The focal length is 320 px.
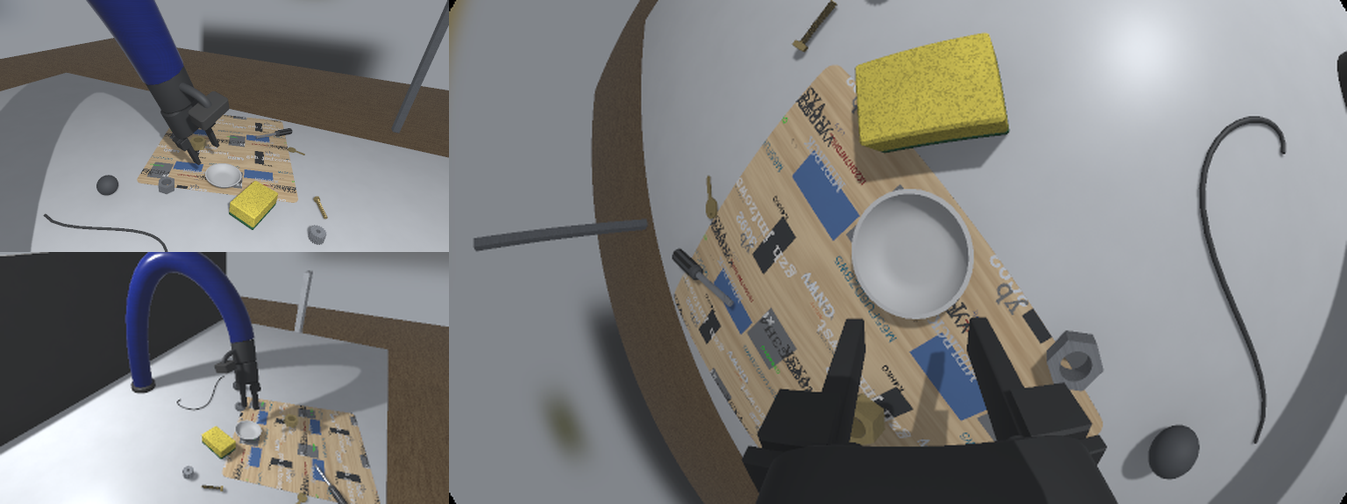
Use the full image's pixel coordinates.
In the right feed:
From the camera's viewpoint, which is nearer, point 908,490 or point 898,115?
point 908,490

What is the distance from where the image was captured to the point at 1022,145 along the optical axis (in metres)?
0.17

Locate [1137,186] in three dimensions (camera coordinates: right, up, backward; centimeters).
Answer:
(14.1, 3.8, -14.7)

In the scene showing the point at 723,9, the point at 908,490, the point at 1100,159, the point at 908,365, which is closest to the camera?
the point at 908,490

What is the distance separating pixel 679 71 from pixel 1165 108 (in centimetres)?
53.3

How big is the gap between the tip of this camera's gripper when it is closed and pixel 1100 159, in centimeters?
14.5

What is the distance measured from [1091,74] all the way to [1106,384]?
0.650 ft

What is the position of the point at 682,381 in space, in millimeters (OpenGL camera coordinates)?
(-1807, -1089, -2076)

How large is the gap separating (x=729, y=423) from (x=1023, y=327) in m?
0.41

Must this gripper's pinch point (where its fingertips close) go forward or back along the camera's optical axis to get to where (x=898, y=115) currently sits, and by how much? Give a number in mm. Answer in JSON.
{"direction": "forward", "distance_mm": 29}

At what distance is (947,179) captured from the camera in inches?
7.71

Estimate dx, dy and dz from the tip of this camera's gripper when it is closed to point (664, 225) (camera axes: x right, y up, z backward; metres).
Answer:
(-0.334, 0.076, -0.217)

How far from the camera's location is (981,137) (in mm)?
178

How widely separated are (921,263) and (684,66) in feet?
1.39

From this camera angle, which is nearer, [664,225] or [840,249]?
[840,249]

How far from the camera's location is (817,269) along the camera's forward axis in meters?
0.25

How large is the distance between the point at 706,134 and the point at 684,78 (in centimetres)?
12.6

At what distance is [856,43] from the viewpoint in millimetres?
209

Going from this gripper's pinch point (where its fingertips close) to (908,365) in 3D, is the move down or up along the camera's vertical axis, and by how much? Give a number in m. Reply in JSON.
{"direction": "down", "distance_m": 0.046}

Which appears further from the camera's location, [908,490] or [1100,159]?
[1100,159]

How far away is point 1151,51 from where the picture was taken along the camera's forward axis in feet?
0.41

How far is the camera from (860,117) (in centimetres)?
17.9

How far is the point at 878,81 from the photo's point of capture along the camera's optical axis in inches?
6.73

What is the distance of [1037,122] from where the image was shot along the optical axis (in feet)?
0.55

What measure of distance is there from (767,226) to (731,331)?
13.8 cm

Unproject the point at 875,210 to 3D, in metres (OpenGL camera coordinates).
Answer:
(-0.014, 0.026, -0.201)

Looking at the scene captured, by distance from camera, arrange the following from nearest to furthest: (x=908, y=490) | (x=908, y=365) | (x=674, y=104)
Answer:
(x=908, y=490) < (x=908, y=365) < (x=674, y=104)
